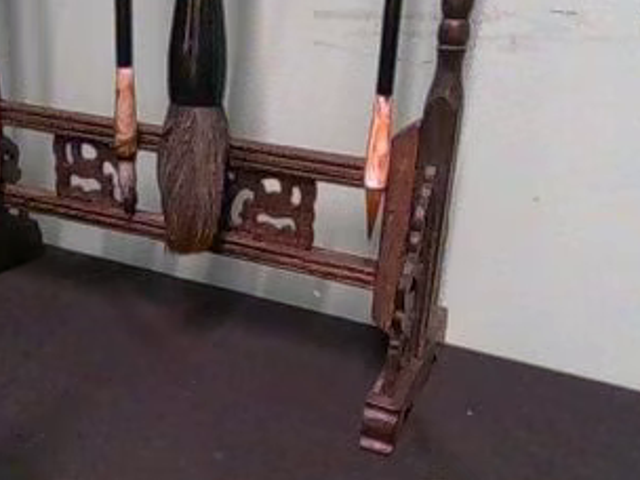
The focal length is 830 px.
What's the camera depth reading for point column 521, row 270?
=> 401mm
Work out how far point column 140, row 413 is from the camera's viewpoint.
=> 351mm
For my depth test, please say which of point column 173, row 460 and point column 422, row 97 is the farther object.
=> point column 422, row 97
